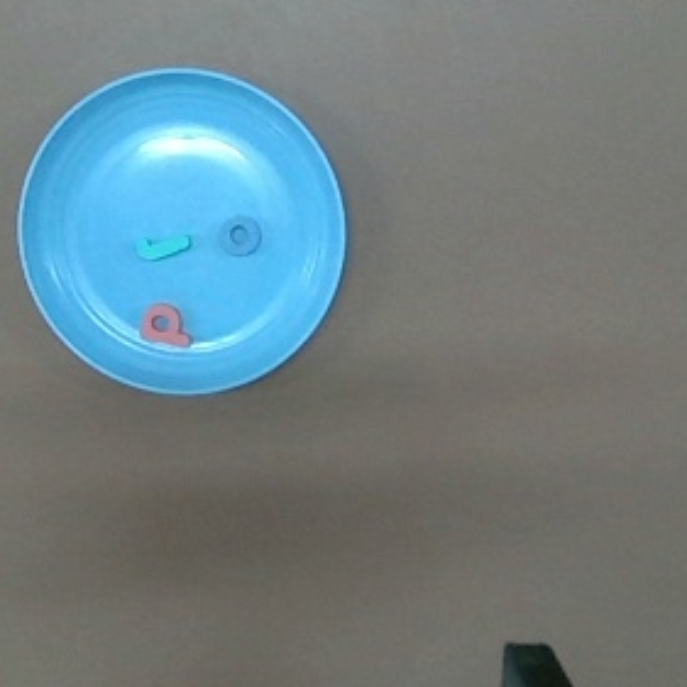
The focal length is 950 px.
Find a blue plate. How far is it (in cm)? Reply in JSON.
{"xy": [184, 204], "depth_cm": 58.5}
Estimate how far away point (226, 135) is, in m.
0.58
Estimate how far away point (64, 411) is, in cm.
61.3
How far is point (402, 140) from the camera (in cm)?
58.4
